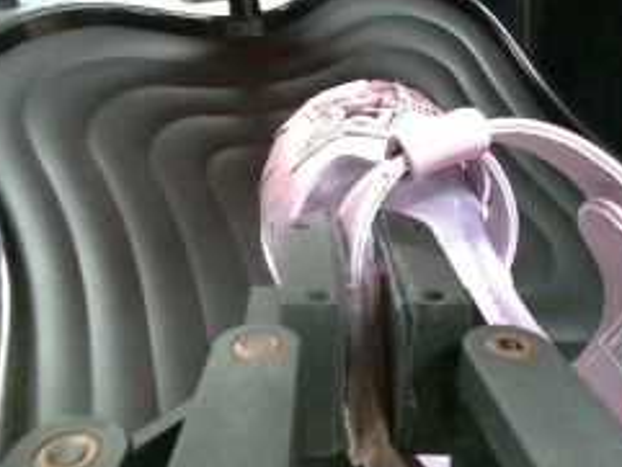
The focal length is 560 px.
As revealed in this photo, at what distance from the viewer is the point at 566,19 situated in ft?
4.577

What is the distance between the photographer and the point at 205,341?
186 millimetres

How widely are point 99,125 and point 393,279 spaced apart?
0.191 metres

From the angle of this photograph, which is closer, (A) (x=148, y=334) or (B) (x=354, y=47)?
(A) (x=148, y=334)

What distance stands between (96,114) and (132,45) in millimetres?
43

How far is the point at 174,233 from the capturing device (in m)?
0.212

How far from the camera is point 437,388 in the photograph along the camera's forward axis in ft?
0.264

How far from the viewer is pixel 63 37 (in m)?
0.257

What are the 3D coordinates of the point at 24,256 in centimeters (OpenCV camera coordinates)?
(-10.2, 0.8, 19.7)

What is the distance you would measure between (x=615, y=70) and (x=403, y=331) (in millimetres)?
1455

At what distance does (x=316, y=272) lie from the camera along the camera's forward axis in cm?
8.7

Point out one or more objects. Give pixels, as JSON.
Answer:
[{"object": "sandal", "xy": [424, 171]}]

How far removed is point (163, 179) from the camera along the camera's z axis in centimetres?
22.8

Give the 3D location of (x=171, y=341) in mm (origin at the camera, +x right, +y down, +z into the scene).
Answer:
(-46, 36, 185)

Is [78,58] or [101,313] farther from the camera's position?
[78,58]

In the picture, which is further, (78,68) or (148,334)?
(78,68)

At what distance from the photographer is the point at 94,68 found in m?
0.253

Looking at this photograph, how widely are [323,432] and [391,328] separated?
0.059 feet
